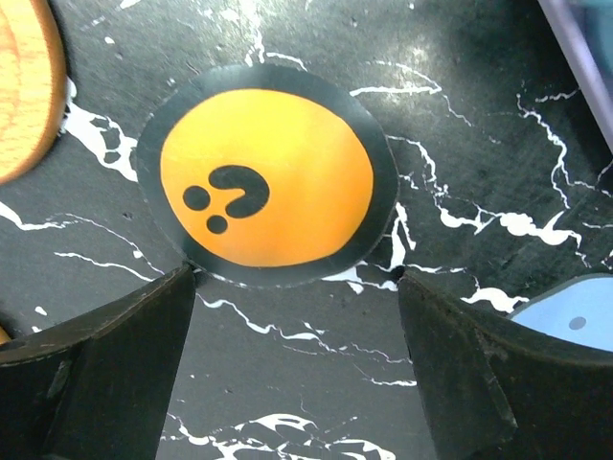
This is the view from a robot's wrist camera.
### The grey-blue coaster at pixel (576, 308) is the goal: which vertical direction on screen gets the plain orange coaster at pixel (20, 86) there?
Down

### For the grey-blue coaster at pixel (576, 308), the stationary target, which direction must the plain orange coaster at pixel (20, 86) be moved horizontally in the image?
Right

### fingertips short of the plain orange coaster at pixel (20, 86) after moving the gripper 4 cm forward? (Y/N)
N

